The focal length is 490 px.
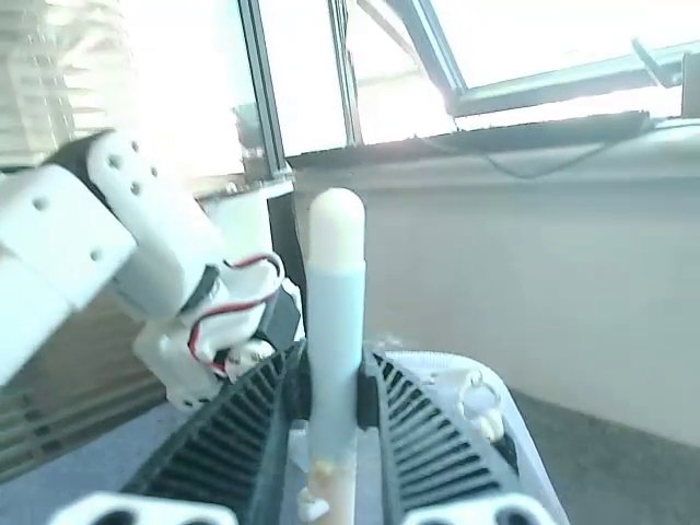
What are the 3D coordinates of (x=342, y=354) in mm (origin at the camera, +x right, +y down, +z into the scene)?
(-5, 22, 119)

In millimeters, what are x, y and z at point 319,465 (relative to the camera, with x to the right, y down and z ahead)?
(-12, 52, 127)

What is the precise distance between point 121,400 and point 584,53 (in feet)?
2.663

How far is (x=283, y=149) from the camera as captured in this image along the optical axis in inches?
27.16

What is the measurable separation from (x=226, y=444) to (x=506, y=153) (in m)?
0.413

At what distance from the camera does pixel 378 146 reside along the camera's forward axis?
21.13 inches

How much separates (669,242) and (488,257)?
0.178 m

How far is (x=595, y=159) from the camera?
0.404 metres

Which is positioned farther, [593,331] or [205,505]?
[593,331]

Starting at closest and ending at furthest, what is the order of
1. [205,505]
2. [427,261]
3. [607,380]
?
[205,505] < [607,380] < [427,261]

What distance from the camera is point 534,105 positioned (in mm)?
782

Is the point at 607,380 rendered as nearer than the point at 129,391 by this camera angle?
Yes

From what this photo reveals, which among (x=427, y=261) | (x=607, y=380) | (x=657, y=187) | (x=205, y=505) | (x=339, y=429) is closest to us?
(x=205, y=505)

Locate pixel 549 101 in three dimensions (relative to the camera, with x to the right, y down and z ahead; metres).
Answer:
(0.284, -0.249, 0.763)

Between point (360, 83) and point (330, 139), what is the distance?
0.103 meters

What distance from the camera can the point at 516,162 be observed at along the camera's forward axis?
448 mm

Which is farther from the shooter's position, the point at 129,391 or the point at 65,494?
the point at 129,391

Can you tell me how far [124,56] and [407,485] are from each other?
2.169 feet

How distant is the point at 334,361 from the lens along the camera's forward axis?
0.119 m

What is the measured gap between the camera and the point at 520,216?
49.8cm

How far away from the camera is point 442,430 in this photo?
96mm

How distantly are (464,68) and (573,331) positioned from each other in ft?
1.737

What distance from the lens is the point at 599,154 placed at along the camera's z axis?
0.399m
